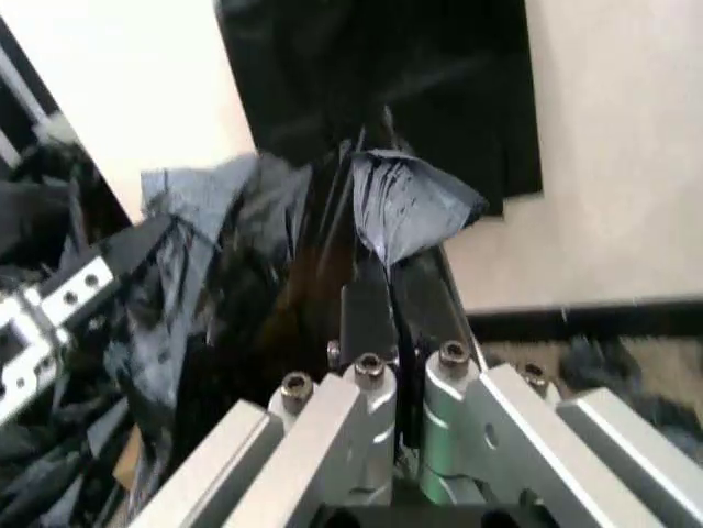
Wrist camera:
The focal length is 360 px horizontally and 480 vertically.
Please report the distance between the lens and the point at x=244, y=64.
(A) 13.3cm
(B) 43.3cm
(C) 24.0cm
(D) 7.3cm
(B)
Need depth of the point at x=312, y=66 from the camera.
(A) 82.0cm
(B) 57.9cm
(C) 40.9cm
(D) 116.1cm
(C)
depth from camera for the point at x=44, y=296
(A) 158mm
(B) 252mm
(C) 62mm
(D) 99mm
(A)
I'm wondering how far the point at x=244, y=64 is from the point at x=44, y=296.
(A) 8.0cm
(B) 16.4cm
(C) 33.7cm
(C)
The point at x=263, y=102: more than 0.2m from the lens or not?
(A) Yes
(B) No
(A)
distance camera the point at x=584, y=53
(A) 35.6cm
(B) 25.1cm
(A)
